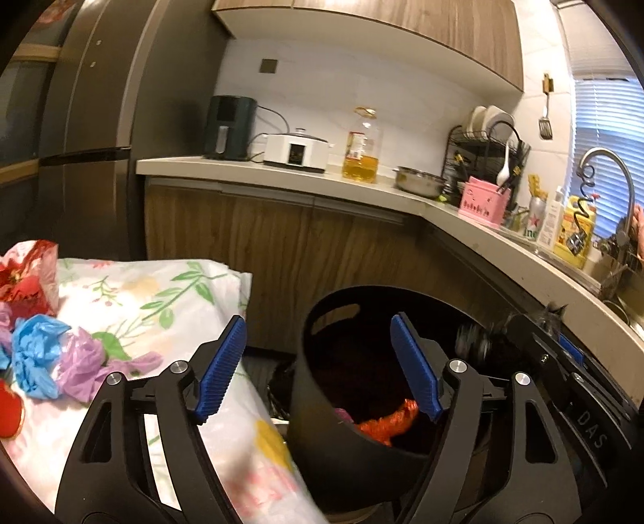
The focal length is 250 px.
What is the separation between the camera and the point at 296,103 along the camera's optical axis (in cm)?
107.9

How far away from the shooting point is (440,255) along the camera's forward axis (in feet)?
2.01

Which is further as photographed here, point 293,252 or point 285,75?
point 285,75

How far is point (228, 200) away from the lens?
0.72 metres

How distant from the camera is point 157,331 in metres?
0.24

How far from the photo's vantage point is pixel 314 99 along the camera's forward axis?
1077mm

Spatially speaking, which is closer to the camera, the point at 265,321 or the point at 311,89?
the point at 265,321

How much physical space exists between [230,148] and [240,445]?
3.399ft

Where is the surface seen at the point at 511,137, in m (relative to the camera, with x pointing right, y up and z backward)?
(0.904, 0.562, -0.783)

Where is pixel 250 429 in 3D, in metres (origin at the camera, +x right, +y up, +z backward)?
(-0.060, -0.151, -0.171)

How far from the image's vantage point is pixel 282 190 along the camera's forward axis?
0.71 m

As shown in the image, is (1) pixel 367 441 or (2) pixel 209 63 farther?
(2) pixel 209 63

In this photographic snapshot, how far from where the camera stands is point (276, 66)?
99.8 cm

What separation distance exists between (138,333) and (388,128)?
1.33m

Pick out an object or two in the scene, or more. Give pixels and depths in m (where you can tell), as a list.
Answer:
- purple bag (85, 363)
- blue bag (34, 355)
- floral cloth (161, 298): 0.304 m
- black bin (322, 435): 0.139 m
- red wrapper (28, 282)
- red plastic bag (387, 423)

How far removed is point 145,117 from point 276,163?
555 millimetres

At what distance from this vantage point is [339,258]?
79.9 cm

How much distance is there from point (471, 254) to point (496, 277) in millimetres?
102
